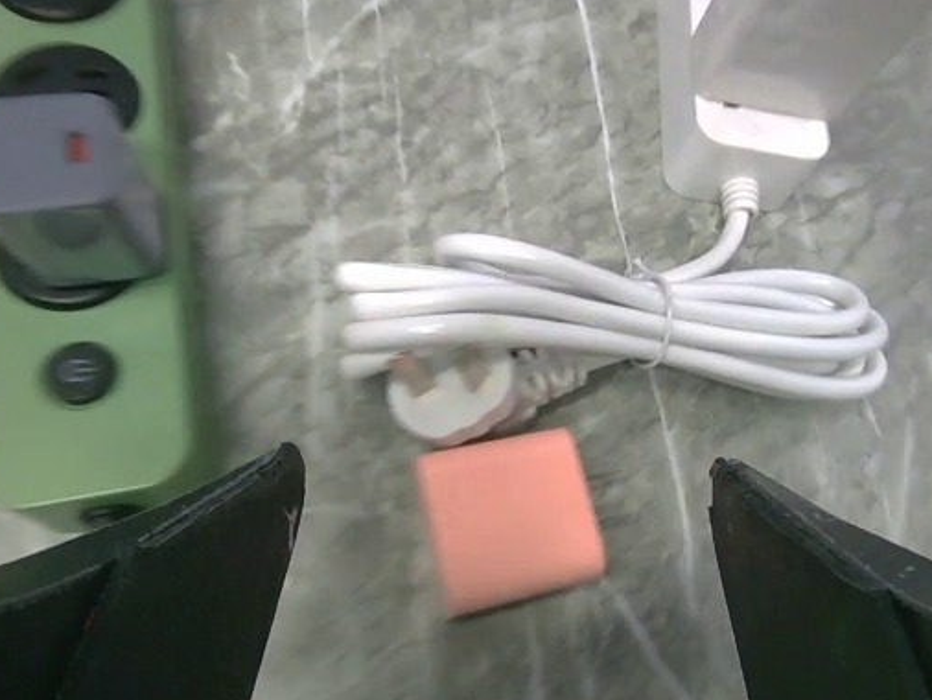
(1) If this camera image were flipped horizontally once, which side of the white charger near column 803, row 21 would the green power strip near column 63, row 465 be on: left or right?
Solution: right
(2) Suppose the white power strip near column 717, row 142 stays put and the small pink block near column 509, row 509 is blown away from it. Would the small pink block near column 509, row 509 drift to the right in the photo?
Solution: no
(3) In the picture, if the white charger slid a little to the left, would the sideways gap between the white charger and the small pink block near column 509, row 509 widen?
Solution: no
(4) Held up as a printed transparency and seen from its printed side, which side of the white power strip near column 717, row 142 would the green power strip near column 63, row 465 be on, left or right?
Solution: left
